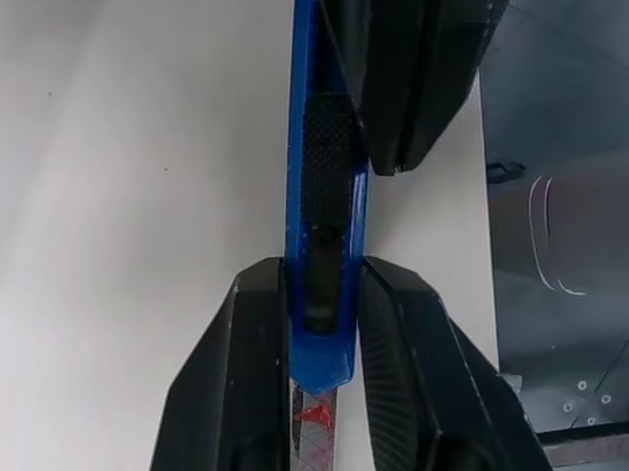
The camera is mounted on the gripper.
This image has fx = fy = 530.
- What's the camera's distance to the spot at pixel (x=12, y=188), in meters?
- roughly 0.113 m
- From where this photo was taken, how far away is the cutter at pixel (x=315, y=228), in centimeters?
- roughly 9.2 cm
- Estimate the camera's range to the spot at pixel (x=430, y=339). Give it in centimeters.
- roughly 7.0 cm
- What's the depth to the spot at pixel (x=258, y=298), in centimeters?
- roughly 7.7 cm
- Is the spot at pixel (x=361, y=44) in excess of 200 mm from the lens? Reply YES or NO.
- NO
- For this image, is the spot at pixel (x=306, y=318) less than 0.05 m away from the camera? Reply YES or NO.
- NO
